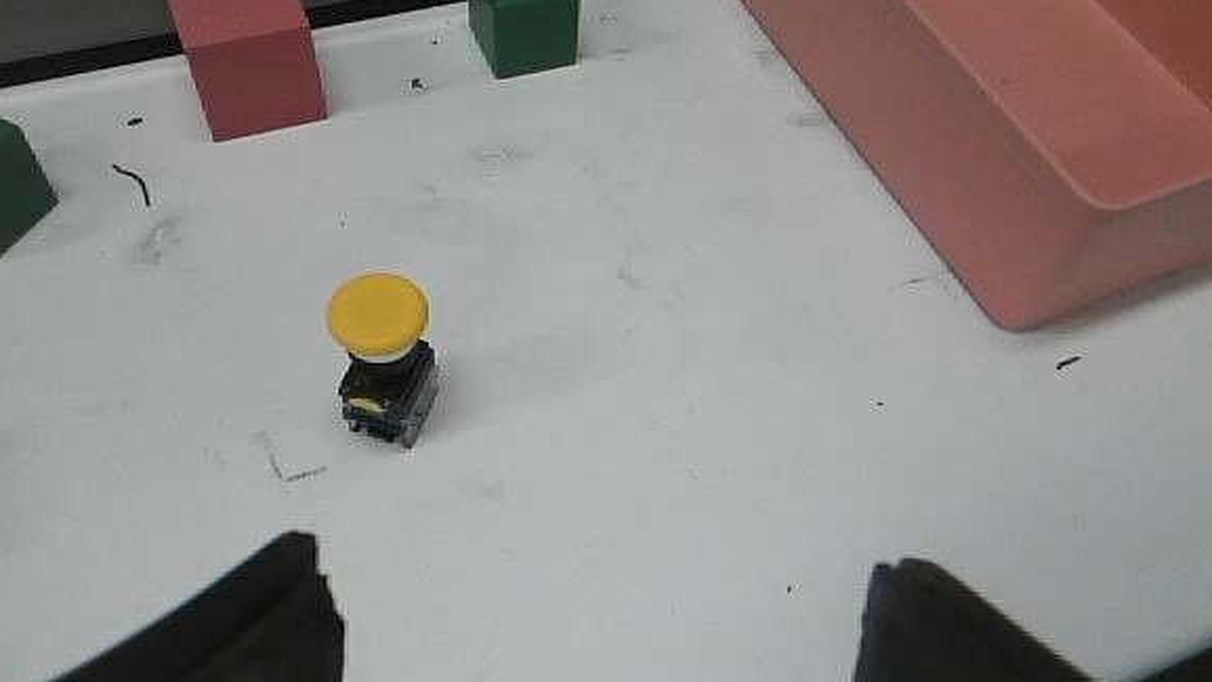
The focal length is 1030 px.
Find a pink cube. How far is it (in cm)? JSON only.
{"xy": [242, 22], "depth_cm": 49.5}
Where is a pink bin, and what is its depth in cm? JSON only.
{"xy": [1063, 93], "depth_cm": 60.7}
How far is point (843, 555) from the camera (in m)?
0.436
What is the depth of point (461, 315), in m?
0.488
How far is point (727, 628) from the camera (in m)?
0.414
